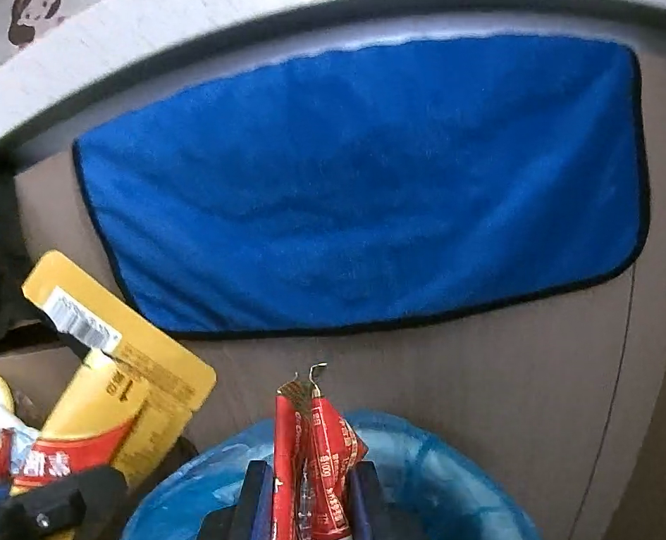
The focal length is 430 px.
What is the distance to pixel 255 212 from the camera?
0.254 m

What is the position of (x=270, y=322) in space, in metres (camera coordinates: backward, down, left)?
(-0.277, 0.034, 0.040)

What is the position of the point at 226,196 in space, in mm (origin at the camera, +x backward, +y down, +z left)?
(-252, -45, 62)

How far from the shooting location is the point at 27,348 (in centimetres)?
34.9

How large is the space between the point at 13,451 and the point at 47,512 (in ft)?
0.873

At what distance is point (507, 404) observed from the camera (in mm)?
296

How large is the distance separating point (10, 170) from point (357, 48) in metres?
0.281

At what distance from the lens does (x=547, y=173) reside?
8.87 inches

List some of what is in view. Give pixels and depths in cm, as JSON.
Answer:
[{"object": "blue cloth", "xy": [369, 181], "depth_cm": 23.9}, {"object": "blue bag", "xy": [461, 505], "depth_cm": 22.5}]

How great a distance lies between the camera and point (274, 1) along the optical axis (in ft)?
0.655

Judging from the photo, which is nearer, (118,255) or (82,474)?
(82,474)

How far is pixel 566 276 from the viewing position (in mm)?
247

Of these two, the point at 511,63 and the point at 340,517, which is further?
the point at 511,63

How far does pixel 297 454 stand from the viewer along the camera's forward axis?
0.113m

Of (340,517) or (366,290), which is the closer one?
(340,517)

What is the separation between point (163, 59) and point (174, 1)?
0.130ft

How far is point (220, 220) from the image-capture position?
0.848 feet
